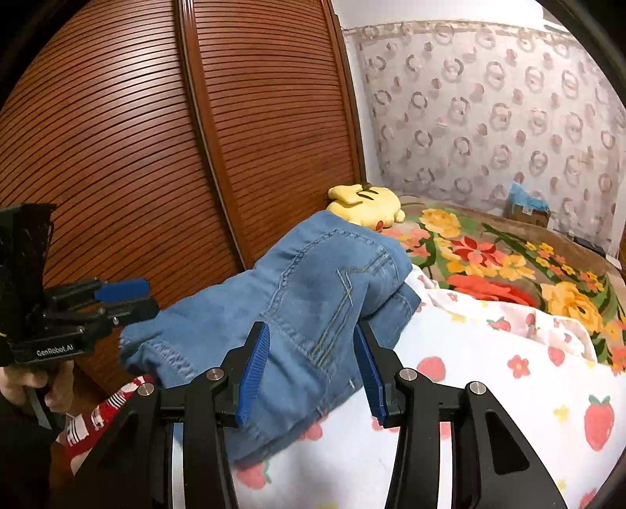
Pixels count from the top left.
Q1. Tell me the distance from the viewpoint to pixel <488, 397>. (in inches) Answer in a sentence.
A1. It's 2.4 inches away.

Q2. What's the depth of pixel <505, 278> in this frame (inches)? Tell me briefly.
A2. 24.3 inches, roughly.

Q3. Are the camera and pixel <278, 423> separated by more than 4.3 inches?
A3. Yes

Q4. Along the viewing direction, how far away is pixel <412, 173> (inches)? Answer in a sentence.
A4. It's about 68.4 inches away.

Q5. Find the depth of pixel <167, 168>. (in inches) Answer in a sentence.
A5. Its depth is about 22.6 inches.

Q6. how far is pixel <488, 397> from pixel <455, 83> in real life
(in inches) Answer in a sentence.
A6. It comes to 73.5 inches.

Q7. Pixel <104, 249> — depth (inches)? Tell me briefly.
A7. Close to 19.6 inches.

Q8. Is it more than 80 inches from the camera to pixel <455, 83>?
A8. No

